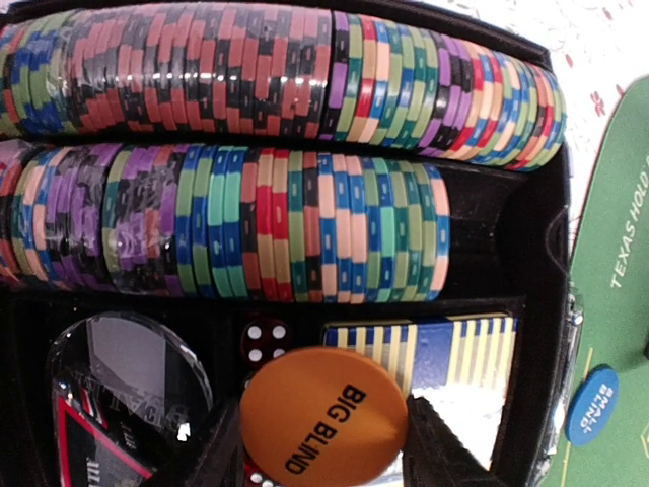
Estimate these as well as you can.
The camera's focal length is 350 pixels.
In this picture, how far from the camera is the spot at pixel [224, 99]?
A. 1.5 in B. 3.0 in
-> B. 3.0 in
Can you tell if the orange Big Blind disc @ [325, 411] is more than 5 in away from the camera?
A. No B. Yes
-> A. No
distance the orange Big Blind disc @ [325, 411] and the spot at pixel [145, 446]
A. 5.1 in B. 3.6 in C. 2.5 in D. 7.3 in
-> C. 2.5 in
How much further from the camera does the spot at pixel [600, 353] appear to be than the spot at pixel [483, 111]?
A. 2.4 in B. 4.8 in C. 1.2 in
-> A. 2.4 in
